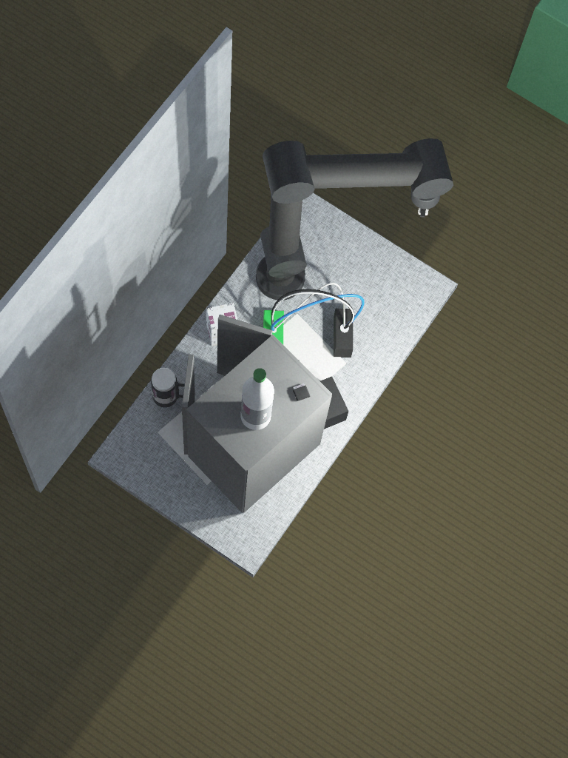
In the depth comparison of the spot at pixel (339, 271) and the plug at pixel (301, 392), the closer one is the plug at pixel (301, 392).
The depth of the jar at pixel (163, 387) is 399 centimeters.
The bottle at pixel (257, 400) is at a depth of 349 centimeters.
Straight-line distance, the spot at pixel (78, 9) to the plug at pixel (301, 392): 244 centimeters.
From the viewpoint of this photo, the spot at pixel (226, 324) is 380 centimeters away.
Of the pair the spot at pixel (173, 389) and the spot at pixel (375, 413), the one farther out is the spot at pixel (375, 413).
